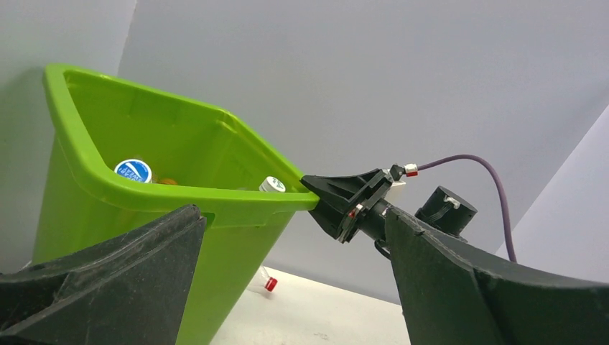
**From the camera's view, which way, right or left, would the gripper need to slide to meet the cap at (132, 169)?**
Left

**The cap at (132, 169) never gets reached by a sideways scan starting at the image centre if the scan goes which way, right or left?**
Right

